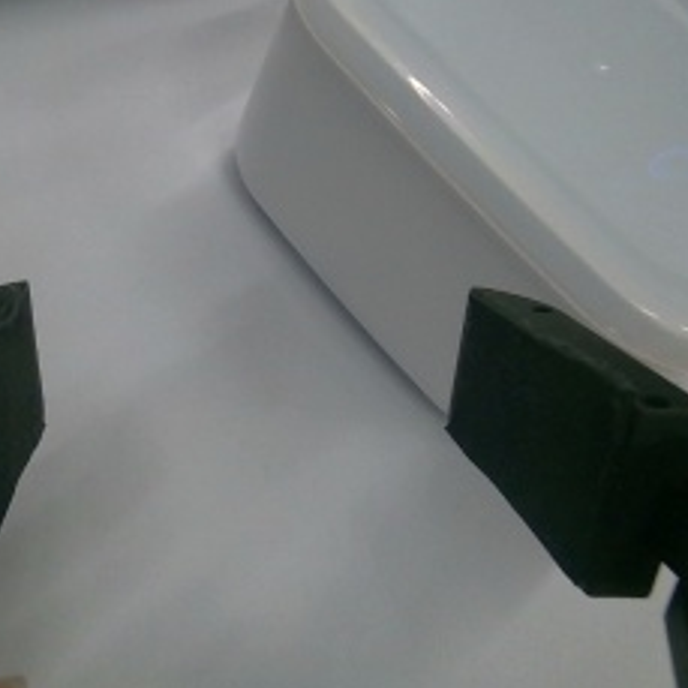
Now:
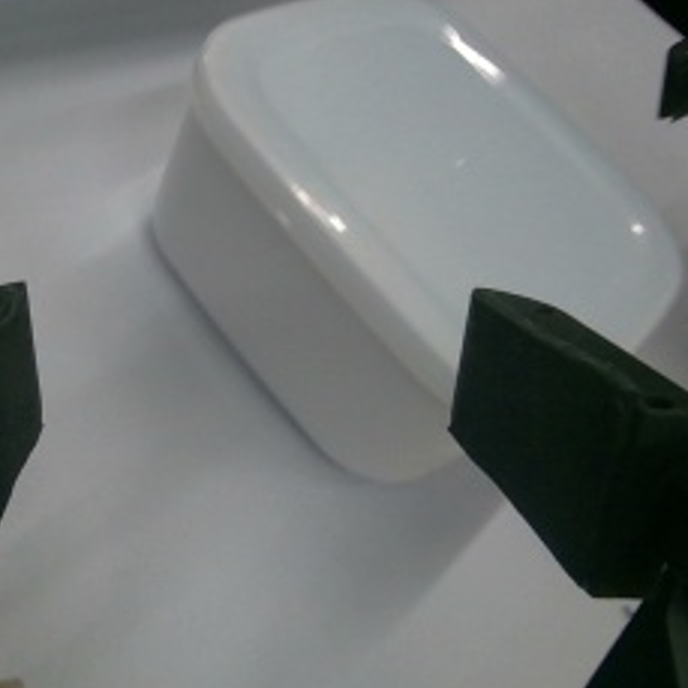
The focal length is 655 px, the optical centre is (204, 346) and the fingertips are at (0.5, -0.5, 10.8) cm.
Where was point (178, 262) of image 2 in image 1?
[264, 201]
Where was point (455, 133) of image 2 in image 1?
[594, 34]
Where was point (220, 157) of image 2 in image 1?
[327, 59]
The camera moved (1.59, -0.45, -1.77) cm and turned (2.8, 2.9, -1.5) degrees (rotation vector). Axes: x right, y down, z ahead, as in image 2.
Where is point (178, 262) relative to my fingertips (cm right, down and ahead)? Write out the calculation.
In image 1: (264, 201)
Lens distortion: small
With the camera's turn undone = (264, 201) rotated by (-2.8, -2.9, 1.5) degrees = (234, 236)
Parallax in x = 234 − 178 = 56 px
Pixels from centre = 234 − 204 = 30 px
Depth = (focal length × move right − pixels from centre × move ahead) ÷ parallax = (655 × 1.59 − 30 × (-1.77)) ÷ 56 = (1041.45 − (-53.1)) ÷ 56 = 1094.55 ÷ 56 = 19.5 cm
Right of the camera = (x − centre x) × depth ÷ focal length = (178 − 204) × 19.5 ÷ 655 = -0.8 cm
Down from the camera = (y − centre y) × depth ÷ focal length = (262 − 346) × 19.5 ÷ 655 = -2.5 cm
From the fingertips = (right, down, depth) − fingertips = (-0.8, -2.5, 19.5) − (0.5, -0.5, 10.8) = (-1.3, -2.0, 8.7) cm
Between the fingers? no
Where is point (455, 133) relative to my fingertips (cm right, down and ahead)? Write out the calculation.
In image 1: (594, 34)
Lens distortion: small
With the camera's turn undone = (594, 34) rotated by (-2.8, -2.9, 1.5) degrees = (550, 90)
Parallax in x = 550 − 455 = 95 px
Pixels from centre = 550 − 204 = 346 px
Depth = (focal length × move right − pixels from centre × move ahead) ÷ parallax = (655 × 1.59 − 346 × (-1.77)) ÷ 95 = (1041.45 − (-612.42)) ÷ 95 = 1653.87 ÷ 95 = 17.4 cm
Right of the camera = (x − centre x) × depth ÷ focal length = (455 − 204) × 17.4 ÷ 655 = 6.7 cm
Down from the camera = (y − centre y) × depth ÷ focal length = (133 − 346) × 17.4 ÷ 655 = -5.7 cm
From the fingertips = (right, down, depth) − fingertips = (6.7, -5.7, 17.4) − (0.5, -0.5, 10.8) = (6.2, -5.2, 6.6) cm
Between the fingers? no
